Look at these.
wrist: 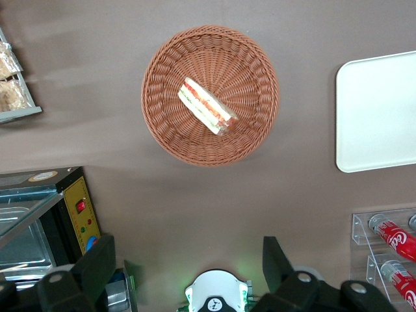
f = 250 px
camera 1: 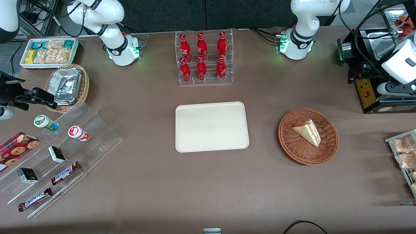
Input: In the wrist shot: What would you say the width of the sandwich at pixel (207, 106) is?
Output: The sandwich at pixel (207, 106): about 0.054 m.
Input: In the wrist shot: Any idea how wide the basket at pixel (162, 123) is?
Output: 0.292 m or so.
